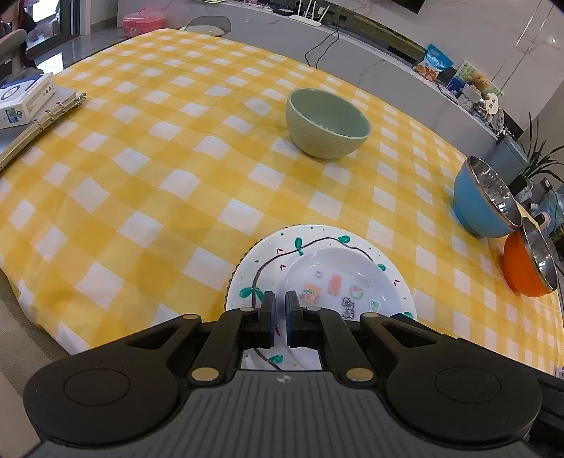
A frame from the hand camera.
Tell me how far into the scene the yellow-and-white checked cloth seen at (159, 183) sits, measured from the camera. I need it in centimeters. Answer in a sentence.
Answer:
The depth of the yellow-and-white checked cloth seen at (159, 183) is 20.4 centimeters.
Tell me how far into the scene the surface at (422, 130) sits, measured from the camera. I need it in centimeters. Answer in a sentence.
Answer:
The depth of the surface at (422, 130) is 44.1 centimeters.
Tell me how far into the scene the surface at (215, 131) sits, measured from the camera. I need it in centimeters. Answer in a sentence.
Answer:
The depth of the surface at (215, 131) is 25.9 centimeters.
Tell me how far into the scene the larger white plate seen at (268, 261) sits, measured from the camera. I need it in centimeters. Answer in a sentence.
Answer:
The depth of the larger white plate seen at (268, 261) is 17.5 centimeters.
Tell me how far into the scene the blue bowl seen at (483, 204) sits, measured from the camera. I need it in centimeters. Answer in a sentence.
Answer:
The depth of the blue bowl seen at (483, 204) is 25.2 centimeters.
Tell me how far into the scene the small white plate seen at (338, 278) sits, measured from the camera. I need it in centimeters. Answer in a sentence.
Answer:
The depth of the small white plate seen at (338, 278) is 18.2 centimeters.
